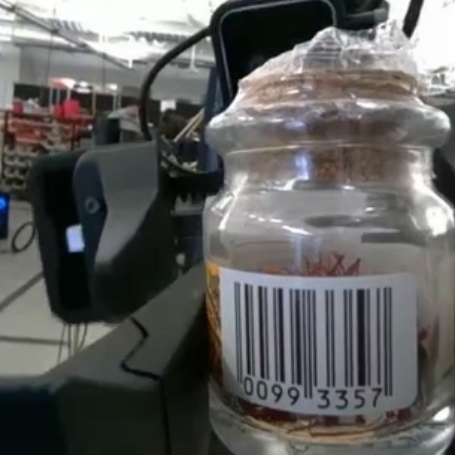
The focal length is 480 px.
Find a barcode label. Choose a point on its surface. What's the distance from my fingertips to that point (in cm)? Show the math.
Where the fingertips would meet: at (314, 275), depth ≈ 11.0 cm
Barcode label: at (319, 333), depth ≈ 6.9 cm
Ahead = object depth - fingertip depth = 6.9 - 11.0 = -4.1 cm
Right of the fingertips ≈ -0.3 cm
Down from the fingertips ≈ 0.1 cm
Total distance = sqrt(ahead^2 + right^2 + down^2) = sqrt((-4.1)^2 + (-0.3)^2 + 0.1^2) = 4.1 cm
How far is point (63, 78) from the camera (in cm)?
552.4
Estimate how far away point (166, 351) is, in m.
0.065
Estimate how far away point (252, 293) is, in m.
0.072
